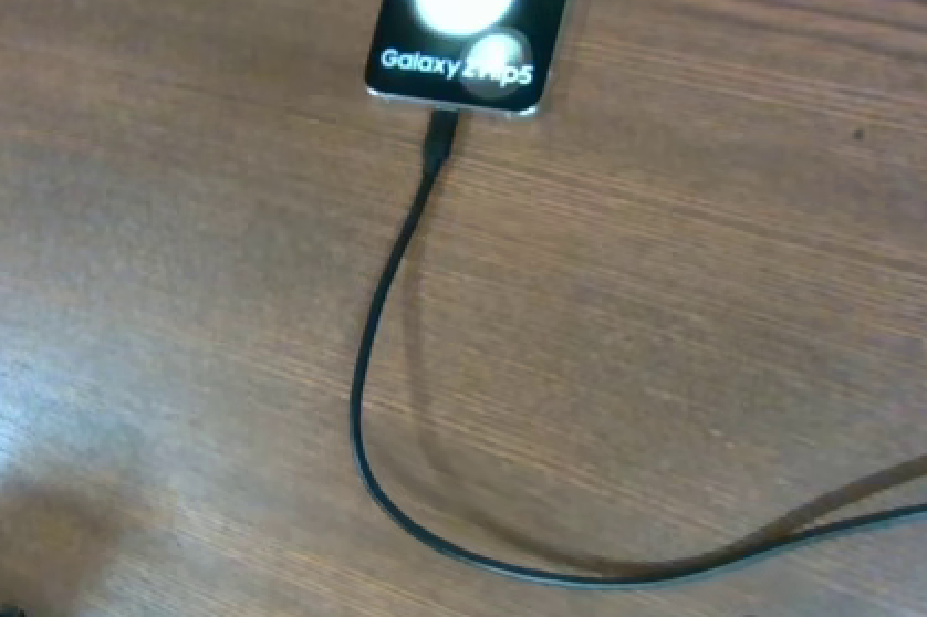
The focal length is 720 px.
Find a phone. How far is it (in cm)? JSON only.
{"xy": [465, 40], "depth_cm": 27.3}
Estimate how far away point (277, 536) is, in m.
0.29
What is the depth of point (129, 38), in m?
0.32
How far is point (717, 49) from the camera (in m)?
0.25
